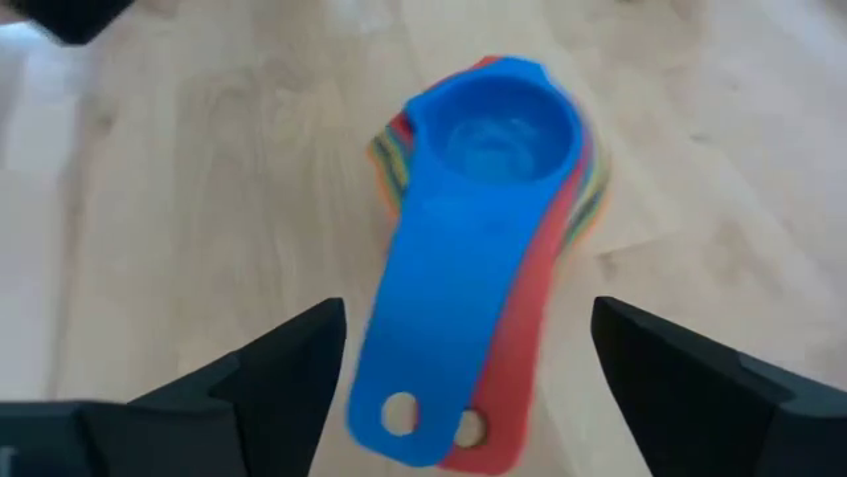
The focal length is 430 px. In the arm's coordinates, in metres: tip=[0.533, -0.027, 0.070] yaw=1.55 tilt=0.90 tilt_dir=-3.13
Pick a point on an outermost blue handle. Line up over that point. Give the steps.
Outermost blue handle: pixel (471, 217)
Where the gripper would land: (465, 321)
Gap right in the picture ≈ 0.003 m
Gap up in the picture ≈ 0.029 m
Picture right, in the arm's axes = (cos(yaw), sin(yaw)) = (cos(1.55), sin(1.55)) = (0.021, 1.000)
Picture up, in the arm's axes = (-sin(yaw), cos(yaw)) = (-1.000, 0.021)
Move = gap right × picture right + gap up × picture up = 0.003 × (0.021, 1.000) + 0.029 × (-1.000, 0.021) = (-0.029, 0.004) m
Target = tip + move = (0.533, -0.027) + (-0.029, 0.004) = (0.504, -0.023) m
Length of the move = √((-0.029)² + 0.004²) = 0.029 m
Lined up to begin with (within 0.02 m)? 0.029 ≥ 0.02, so no
